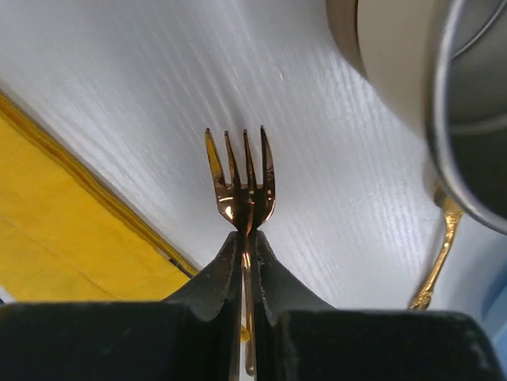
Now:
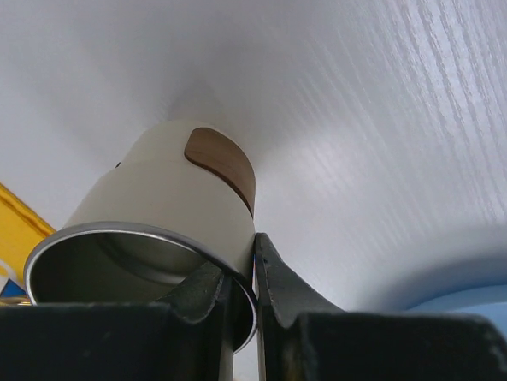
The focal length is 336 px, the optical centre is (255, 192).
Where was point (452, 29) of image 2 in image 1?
out of view
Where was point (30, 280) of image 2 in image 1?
moved
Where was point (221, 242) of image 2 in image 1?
moved
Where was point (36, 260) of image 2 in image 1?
moved
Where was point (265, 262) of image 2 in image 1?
on the gripper
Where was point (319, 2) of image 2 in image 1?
out of view
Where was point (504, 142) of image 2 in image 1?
out of view
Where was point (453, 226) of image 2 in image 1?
out of view
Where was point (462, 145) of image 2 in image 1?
out of view
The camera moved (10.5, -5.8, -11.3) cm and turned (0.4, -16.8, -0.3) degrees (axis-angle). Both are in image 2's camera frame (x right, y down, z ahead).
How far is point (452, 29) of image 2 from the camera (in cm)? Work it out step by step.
Same point in image 1: out of view, so can't triangulate
Depth by eye ≈ 13.3 cm
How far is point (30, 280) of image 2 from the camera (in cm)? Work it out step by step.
Same point in image 1: it moved, so can't triangulate
Depth by eye ≈ 11.2 cm
